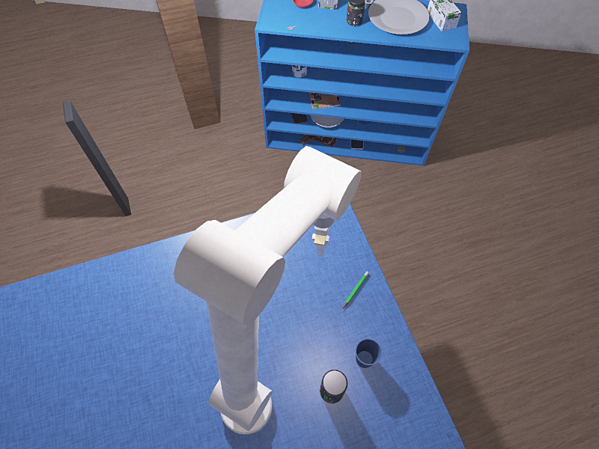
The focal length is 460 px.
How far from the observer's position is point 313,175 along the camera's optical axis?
2.682 ft

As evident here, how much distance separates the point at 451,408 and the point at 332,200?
1.545 metres

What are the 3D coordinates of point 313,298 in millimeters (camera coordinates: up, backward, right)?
(-224, -1399, 42)

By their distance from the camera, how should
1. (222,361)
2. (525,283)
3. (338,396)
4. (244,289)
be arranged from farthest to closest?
(525,283) → (338,396) → (222,361) → (244,289)

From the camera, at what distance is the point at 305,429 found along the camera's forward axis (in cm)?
121.8

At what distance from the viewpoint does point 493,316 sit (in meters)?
2.184

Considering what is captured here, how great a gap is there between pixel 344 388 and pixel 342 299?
305 millimetres

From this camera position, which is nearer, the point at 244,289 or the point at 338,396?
the point at 244,289

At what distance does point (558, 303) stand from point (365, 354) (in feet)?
4.566

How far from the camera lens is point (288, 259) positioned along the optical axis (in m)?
1.462

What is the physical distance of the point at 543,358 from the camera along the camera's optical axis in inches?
82.13

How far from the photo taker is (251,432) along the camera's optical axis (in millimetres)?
1186

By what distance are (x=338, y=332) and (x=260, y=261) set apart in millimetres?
820

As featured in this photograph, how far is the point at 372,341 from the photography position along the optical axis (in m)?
1.255

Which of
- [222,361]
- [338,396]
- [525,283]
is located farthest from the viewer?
[525,283]

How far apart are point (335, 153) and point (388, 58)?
66.3cm

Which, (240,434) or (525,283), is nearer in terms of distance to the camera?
(240,434)

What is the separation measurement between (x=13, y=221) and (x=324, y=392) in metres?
2.068

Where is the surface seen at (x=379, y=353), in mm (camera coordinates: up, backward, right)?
(-348, -1241, 217)

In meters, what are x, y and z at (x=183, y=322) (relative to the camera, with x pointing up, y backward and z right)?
(-0.291, -1.360, -0.341)

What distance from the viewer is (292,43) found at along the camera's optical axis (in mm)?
2171

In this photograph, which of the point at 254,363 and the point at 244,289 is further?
the point at 254,363

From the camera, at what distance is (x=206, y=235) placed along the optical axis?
1.987 feet
